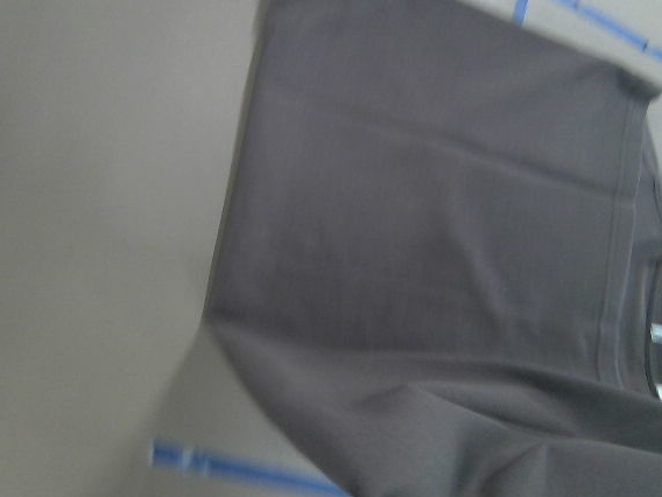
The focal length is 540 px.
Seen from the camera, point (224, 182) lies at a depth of 13.6 inches.
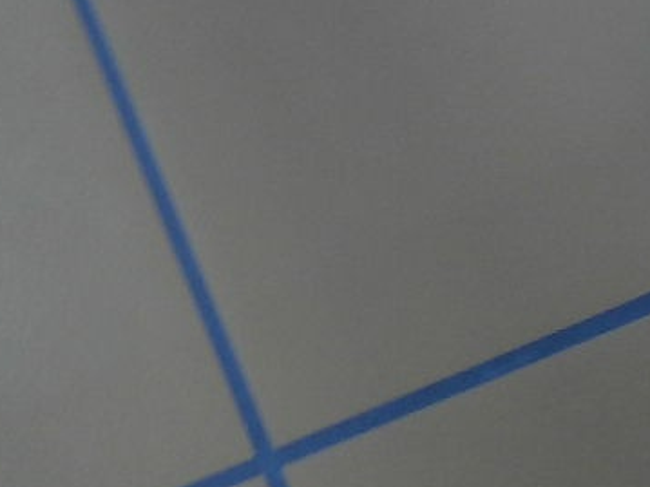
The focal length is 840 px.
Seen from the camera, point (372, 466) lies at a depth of 16.1 inches.
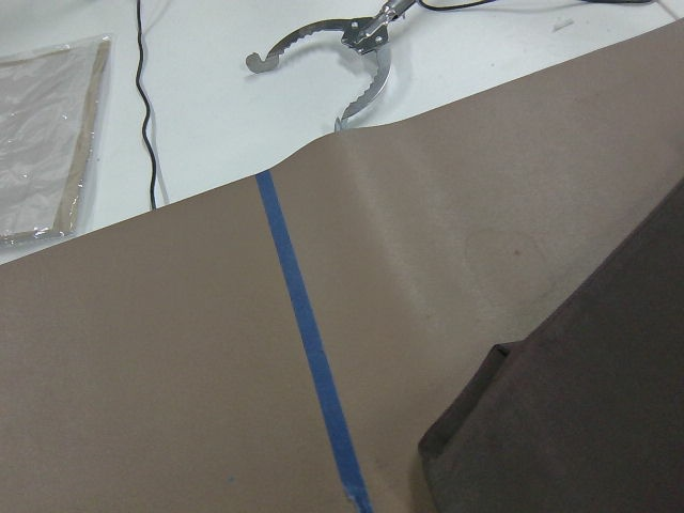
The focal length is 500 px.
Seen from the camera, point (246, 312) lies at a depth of 11.1 inches.
